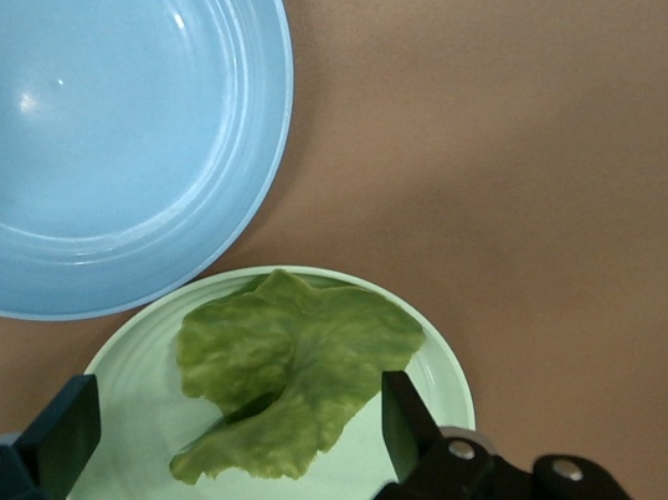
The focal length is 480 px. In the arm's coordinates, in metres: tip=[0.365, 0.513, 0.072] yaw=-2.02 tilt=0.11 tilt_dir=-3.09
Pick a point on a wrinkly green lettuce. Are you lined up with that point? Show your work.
Wrinkly green lettuce: pixel (288, 354)
Going straight down, the gripper lands at: (242, 302)
Error right in the image ≈ 0.022 m
Error up in the image ≈ -0.029 m
Image right, in the arm's axes = (cos(yaw), sin(yaw)) = (cos(-2.02), sin(-2.02)) = (-0.434, -0.901)
Image up, in the arm's axes = (-sin(yaw), cos(yaw)) = (0.901, -0.434)
Move = error right × image right + error up × image up = 0.022 × (-0.434, -0.901) + (-0.029) × (0.901, -0.434) = (-0.036, -0.007) m
Goal = tip + move = (0.365, 0.513) + (-0.036, -0.007) = (0.329, 0.506) m
Distance to move = √((-0.036)² + (-0.007)²) = 0.037 m
Lined up (within 0.02 m)? 0.037 ≥ 0.02, so no
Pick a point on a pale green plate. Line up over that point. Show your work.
Pale green plate: pixel (150, 419)
Going straight down, the gripper lands at: (242, 302)
Error right in the image ≈ -0.047 m
Error up in the image ≈ -0.064 m
Image right, in the arm's axes = (cos(yaw), sin(yaw)) = (cos(-2.02), sin(-2.02)) = (-0.434, -0.901)
Image up, in the arm's axes = (-sin(yaw), cos(yaw)) = (0.901, -0.434)
Move = error right × image right + error up × image up = -0.047 × (-0.434, -0.901) + (-0.064) × (0.901, -0.434) = (-0.037, 0.070) m
Goal = tip + move = (0.365, 0.513) + (-0.037, 0.070) = (0.328, 0.583) m
Distance to move = √((-0.037)² + 0.070²) = 0.079 m
Lined up already (within 0.02 m)? 0.079 ≥ 0.02, so no
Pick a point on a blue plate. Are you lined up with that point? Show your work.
Blue plate: pixel (85, 60)
Going straight down, the gripper lands at: (242, 302)
Error right in the image ≈ -0.064 m
Error up in the image ≈ 0.110 m
Image right, in the arm's axes = (cos(yaw), sin(yaw)) = (cos(-2.02), sin(-2.02)) = (-0.434, -0.901)
Image up, in the arm's axes = (-sin(yaw), cos(yaw)) = (0.901, -0.434)
Move = error right × image right + error up × image up = -0.064 × (-0.434, -0.901) + 0.110 × (0.901, -0.434) = (0.127, 0.010) m
Goal = tip + move = (0.365, 0.513) + (0.127, 0.010) = (0.492, 0.523) m
Distance to move = √(0.127² + 0.010²) = 0.127 m
Lined up (within 0.02 m)? 0.127 ≥ 0.02, so no
